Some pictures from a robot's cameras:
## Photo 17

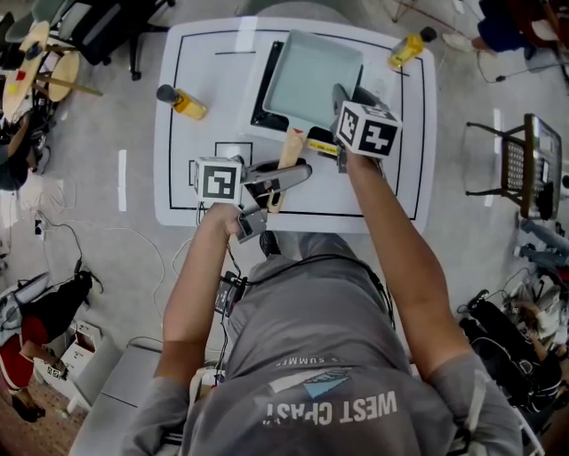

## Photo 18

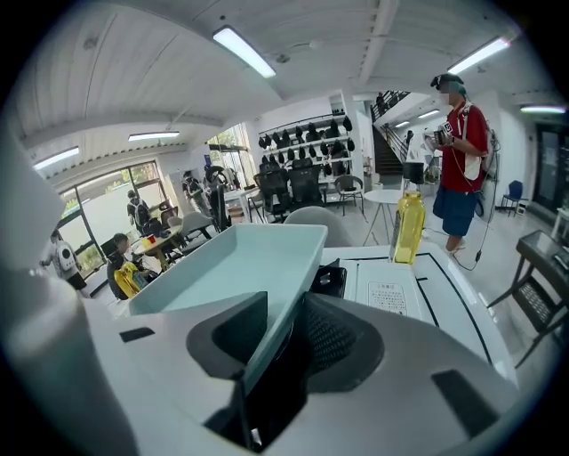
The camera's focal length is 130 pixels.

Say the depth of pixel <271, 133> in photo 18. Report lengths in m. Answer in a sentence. Looking through the camera, pixel <271, 133> in photo 18 is about 2.60 m away.
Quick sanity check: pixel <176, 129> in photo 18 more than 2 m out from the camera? yes
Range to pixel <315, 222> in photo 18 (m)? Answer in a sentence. The distance between the camera and pixel <315, 222> in photo 18 comes out to 0.65 m.
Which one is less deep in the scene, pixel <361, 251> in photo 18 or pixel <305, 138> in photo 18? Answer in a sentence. Comparing pixel <361, 251> in photo 18 and pixel <305, 138> in photo 18, the smaller distance from the camera belongs to pixel <361, 251> in photo 18.
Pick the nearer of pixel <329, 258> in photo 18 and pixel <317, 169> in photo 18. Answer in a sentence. In the depth comparison of pixel <329, 258> in photo 18 and pixel <317, 169> in photo 18, the closer one is pixel <329, 258> in photo 18.
